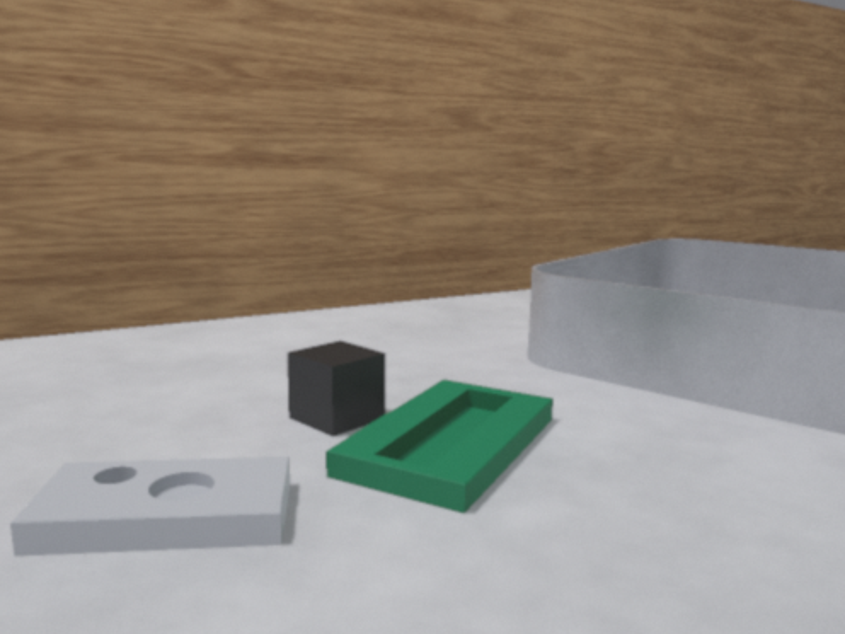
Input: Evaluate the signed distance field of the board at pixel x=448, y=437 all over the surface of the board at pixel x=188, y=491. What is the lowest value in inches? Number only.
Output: 0.6
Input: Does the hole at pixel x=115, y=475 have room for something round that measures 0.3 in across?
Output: Yes.
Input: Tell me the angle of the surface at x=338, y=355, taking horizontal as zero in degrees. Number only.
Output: 1
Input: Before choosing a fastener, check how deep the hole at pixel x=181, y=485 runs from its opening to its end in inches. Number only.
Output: 0.2
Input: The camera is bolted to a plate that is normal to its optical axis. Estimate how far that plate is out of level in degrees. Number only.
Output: 77
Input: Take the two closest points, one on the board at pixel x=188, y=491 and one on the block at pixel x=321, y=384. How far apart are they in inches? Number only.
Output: 2.0
